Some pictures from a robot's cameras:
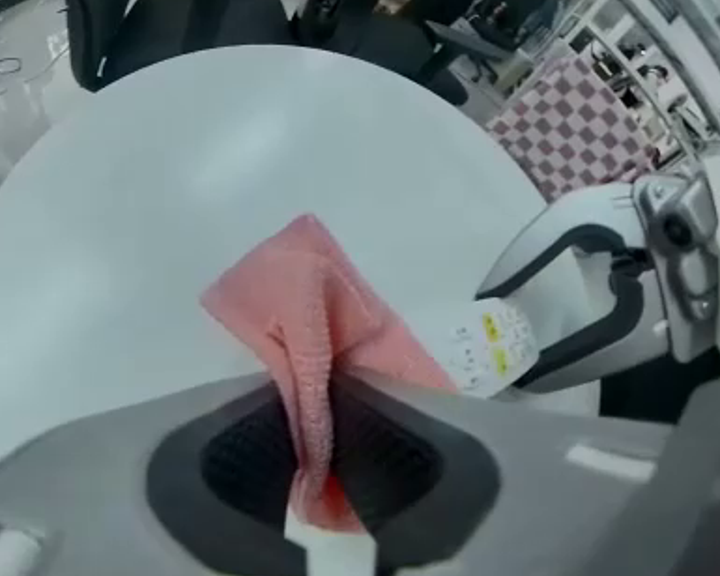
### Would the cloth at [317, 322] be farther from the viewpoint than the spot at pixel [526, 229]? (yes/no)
No

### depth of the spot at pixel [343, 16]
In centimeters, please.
48.4

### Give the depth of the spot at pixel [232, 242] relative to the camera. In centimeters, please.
14.2

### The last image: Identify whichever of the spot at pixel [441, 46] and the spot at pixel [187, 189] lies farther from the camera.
spot at pixel [441, 46]

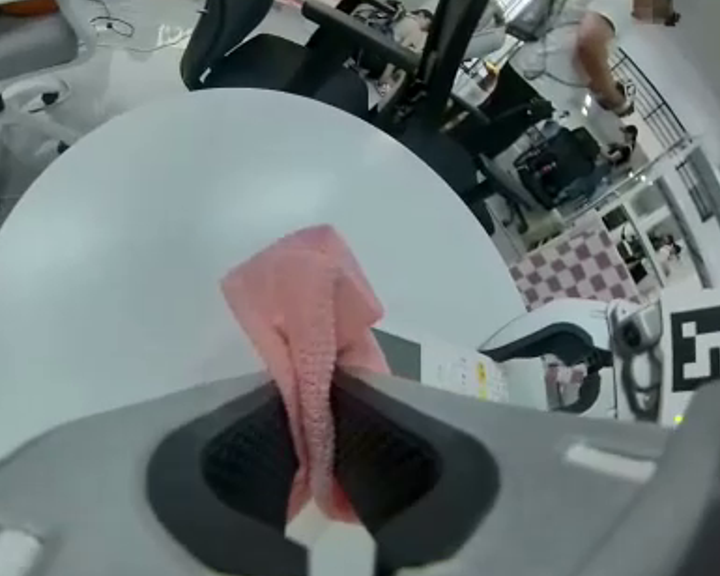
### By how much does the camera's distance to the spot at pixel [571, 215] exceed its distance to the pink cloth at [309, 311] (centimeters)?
257.1

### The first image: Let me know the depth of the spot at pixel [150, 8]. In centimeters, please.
38.2

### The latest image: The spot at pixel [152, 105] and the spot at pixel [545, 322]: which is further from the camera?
spot at pixel [545, 322]

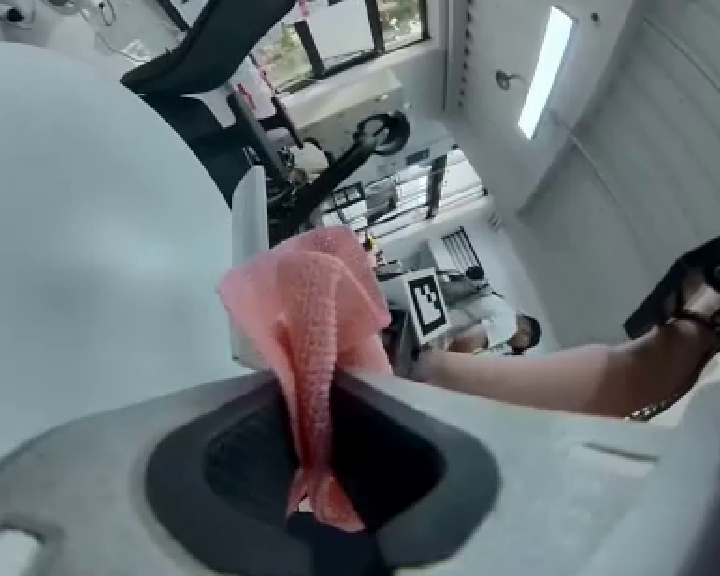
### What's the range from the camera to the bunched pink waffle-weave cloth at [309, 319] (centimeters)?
9.8

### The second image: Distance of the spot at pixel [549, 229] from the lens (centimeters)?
250.1

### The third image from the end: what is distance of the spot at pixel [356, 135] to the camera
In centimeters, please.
20.9

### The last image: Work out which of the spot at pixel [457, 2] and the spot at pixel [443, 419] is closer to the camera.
spot at pixel [443, 419]

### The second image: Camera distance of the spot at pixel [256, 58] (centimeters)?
60.5

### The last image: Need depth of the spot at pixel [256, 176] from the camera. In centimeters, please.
20.1

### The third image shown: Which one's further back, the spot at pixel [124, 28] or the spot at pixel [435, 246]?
spot at pixel [435, 246]

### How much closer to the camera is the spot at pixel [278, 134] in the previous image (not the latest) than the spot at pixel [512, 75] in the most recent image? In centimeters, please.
179.5

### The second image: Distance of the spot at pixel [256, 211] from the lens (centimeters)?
17.1

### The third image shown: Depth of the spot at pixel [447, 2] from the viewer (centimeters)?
213.2

